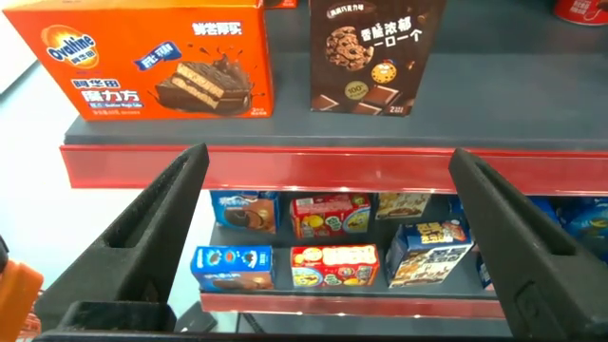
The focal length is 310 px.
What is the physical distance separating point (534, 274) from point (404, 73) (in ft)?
0.500

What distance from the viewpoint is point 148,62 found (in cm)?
19.1

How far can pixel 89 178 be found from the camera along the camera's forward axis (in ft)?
0.743

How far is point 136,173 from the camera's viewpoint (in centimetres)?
21.8

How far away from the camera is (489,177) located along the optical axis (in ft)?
0.347

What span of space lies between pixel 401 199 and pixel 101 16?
0.459 meters

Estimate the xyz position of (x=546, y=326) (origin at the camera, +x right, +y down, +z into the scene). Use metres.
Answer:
(0.057, 0.036, 0.072)

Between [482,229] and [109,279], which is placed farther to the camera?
[482,229]

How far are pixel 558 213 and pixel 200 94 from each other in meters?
0.588

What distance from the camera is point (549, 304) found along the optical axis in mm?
72

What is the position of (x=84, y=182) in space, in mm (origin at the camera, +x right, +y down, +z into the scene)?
(-164, 6, 230)

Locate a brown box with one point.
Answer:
(374, 55)

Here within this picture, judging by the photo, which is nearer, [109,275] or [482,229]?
[109,275]

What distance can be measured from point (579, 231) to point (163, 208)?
25.29 inches

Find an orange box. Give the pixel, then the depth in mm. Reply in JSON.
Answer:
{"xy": [156, 58], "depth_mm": 188}

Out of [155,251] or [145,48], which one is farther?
[145,48]

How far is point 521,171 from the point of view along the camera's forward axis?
7.95 inches

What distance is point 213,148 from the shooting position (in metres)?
0.203

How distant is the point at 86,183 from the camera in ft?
0.755
